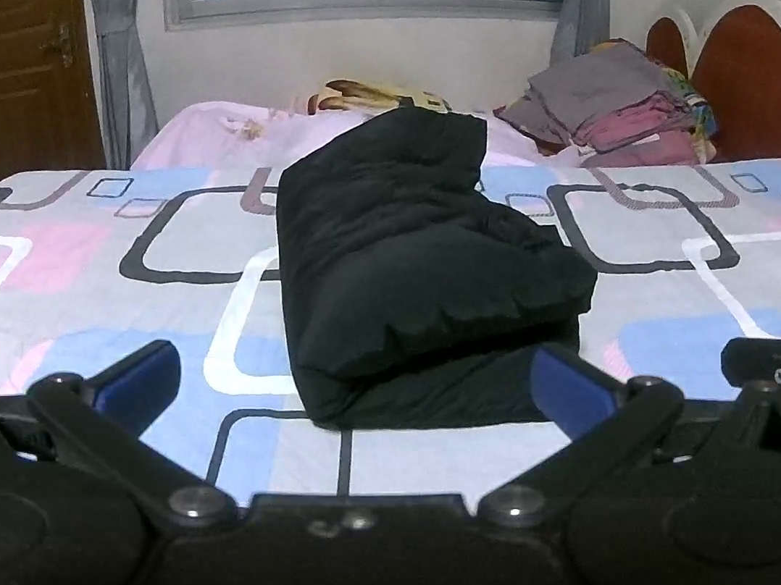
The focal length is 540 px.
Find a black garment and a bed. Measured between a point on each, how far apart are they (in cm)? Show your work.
Black garment: at (416, 261), depth ≈ 39.5 cm
Bed: at (734, 279), depth ≈ 57.7 cm
Difference across the image ≈ 44.3 cm
Depth difference = 57.7 - 39.5 = 18.2 cm
Total distance = sqrt(difference across the image^2 + depth difference^2) = sqrt(44.3^2 + 18.2^2) = 47.9 cm
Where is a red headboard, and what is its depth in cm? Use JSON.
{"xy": [741, 90], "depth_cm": 141.2}
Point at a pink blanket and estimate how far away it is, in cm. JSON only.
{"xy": [242, 132], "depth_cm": 128.2}
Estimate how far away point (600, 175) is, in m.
0.86
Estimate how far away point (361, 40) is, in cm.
202.0
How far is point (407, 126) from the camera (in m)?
0.61
